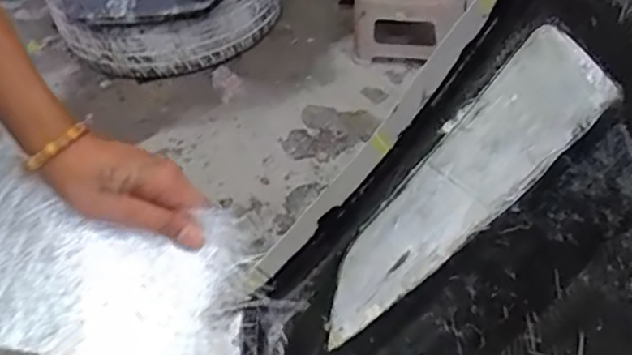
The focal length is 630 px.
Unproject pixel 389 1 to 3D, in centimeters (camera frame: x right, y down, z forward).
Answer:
(17.4, -42.0, 147.5)

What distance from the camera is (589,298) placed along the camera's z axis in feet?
1.774

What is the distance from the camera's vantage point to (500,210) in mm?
555

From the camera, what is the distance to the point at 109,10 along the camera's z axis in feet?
4.687

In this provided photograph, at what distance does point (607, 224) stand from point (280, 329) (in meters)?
0.356

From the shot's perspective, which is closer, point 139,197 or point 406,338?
point 139,197

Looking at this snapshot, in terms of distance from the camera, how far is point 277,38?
1690 millimetres

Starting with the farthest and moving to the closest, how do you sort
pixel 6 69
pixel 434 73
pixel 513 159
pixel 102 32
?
pixel 102 32, pixel 434 73, pixel 513 159, pixel 6 69

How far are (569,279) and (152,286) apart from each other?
1.160ft

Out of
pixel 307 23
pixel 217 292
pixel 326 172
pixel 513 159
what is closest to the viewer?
pixel 217 292

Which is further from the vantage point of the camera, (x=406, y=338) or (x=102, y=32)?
(x=102, y=32)

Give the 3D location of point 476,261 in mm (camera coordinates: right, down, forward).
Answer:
(150, 78, 587)

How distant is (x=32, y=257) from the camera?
1.523ft

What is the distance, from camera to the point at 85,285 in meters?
0.461

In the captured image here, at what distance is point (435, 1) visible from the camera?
1.446 metres

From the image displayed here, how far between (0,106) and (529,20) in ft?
1.537

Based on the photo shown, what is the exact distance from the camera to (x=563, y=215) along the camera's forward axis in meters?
0.554

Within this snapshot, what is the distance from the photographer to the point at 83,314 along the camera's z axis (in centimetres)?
45.0

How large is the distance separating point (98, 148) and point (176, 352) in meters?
0.158

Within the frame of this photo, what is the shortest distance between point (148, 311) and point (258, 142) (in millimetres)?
926

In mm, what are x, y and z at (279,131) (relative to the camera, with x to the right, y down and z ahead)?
(-80, -102, 1388)

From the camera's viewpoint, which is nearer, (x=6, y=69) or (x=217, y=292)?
(x=6, y=69)

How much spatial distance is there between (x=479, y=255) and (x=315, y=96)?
3.119 ft
